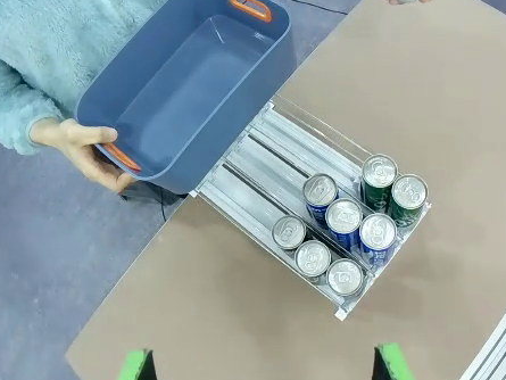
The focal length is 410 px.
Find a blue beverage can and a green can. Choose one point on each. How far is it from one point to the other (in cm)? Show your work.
Blue beverage can: at (343, 213), depth ≈ 56.1 cm
Green can: at (379, 167), depth ≈ 56.8 cm
Gap in the image plane ≈ 8.5 cm
Depth gap = 56.8 − 56.1 = 0.7 cm
Straight-line distance = √(gap in the image plane² + depth gap²) = √(8.5² + 0.7²) = 8.5 cm
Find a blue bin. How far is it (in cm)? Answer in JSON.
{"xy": [207, 62], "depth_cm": 64.4}
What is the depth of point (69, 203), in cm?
193.1
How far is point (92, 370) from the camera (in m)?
0.739
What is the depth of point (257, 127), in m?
0.782
